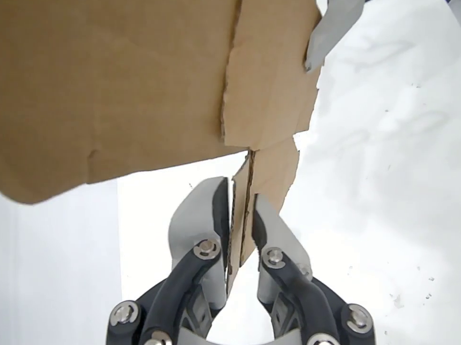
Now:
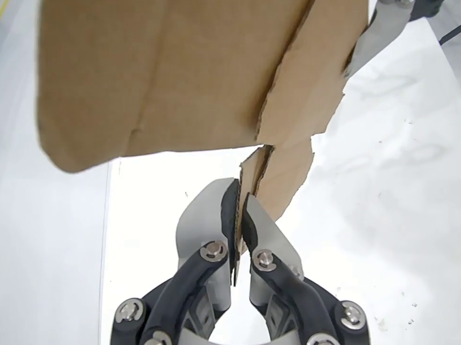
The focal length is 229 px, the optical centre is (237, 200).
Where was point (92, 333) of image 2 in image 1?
hidden
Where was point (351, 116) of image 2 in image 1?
[349, 90]
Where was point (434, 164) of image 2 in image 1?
[441, 131]
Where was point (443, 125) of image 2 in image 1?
[449, 88]
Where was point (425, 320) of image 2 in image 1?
[442, 293]
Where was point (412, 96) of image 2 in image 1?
[412, 60]
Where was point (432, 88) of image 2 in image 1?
[434, 49]
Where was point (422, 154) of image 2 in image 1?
[428, 122]
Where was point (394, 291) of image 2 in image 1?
[407, 267]
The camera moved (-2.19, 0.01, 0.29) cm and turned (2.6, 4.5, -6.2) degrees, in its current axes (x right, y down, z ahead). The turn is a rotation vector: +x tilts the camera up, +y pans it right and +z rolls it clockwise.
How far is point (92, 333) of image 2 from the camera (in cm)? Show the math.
Match in image 1: hidden, so can't triangulate
Depth ≈ 106.8 cm
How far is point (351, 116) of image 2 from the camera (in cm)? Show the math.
Match in image 1: (349, 90)
Lens distortion: small
With the camera's turn undone = (349, 90) rotated by (-2.6, -4.5, 6.2) degrees = (336, 117)
Disparity in x = 336 − 351 = -15 px
Pixels from centre = 336 − 237 = 99 px
Depth = (focal length × move right − pixels from centre × move ahead) / disparity = (229 × (-2.19) − 99 × 0.29) / (-15) = (-501.51 − 28.71) / (-15) = -530.22 / (-15) = 35.3 cm
